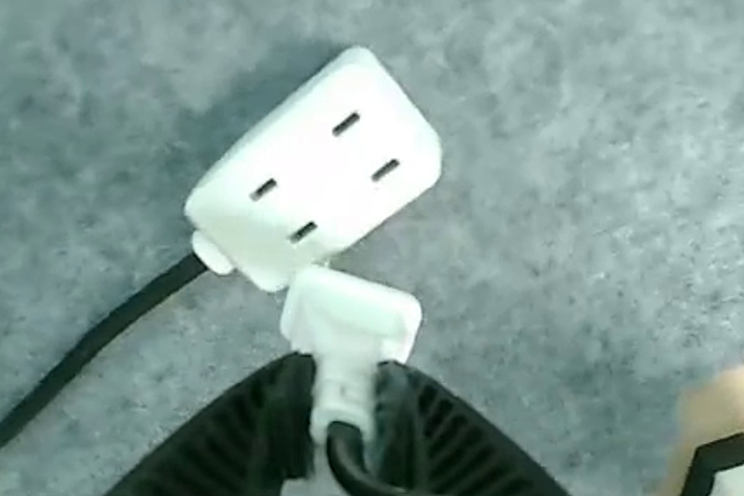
Q: will need to grip the white plug at (346, 152), how wide is it
A: approx. 0.030 metres
Q: Along whichever side is longest, how long is the white plug at (346, 152)?
A: approx. 0.055 metres
